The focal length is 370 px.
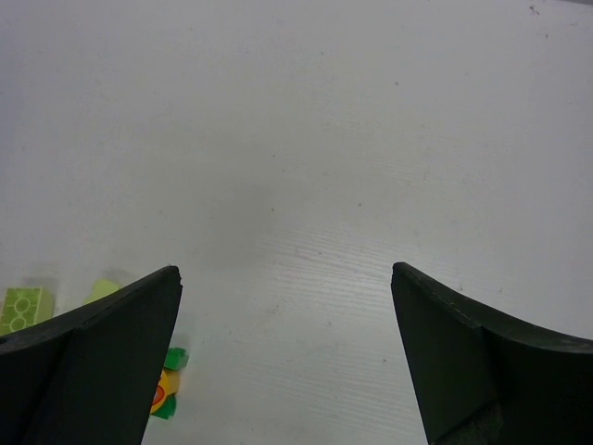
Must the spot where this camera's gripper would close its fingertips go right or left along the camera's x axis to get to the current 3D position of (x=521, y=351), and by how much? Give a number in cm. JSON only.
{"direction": "right", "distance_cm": 4.3}

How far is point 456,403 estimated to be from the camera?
0.288 ft

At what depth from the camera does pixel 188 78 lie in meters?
0.41

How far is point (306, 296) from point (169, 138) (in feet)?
0.71

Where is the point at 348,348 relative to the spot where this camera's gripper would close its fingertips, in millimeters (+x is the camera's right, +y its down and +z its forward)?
(50, 89, 174)

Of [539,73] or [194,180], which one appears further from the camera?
[539,73]

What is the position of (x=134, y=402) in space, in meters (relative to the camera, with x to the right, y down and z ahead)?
(-0.049, 0.053, 0.108)

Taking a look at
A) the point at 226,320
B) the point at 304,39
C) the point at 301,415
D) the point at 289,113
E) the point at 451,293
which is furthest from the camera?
the point at 304,39

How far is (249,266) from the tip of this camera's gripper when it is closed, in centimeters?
20.0

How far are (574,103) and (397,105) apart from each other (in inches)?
7.89

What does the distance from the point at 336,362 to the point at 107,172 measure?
29.2 cm

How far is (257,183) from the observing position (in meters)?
0.37

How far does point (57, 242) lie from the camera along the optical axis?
0.35m

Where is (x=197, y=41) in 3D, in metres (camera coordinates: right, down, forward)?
(-0.117, -0.215, 0.424)

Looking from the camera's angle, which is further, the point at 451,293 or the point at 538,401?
the point at 451,293

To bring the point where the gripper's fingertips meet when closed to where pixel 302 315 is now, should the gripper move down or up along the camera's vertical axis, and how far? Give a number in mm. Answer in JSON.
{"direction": "down", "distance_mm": 62}

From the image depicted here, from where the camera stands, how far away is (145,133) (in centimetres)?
38.6

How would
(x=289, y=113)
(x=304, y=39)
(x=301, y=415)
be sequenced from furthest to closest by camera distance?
(x=304, y=39) → (x=289, y=113) → (x=301, y=415)

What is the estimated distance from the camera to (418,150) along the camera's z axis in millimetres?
384

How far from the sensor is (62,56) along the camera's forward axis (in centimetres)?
41.5

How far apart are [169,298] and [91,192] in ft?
0.94

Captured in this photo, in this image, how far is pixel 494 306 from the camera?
0.34 metres

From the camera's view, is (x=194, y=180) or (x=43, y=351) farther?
(x=194, y=180)

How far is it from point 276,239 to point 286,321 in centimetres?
7.7

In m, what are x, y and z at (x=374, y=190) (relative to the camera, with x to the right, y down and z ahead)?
(0.077, -0.035, 0.369)

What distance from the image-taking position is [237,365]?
0.32 meters

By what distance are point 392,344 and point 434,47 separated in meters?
0.34
